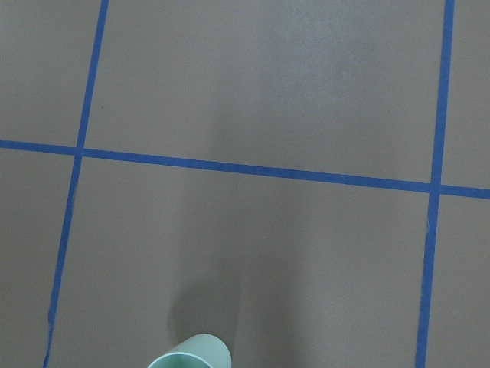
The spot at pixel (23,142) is 0 in above the work surface.
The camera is 15 in above the work surface.
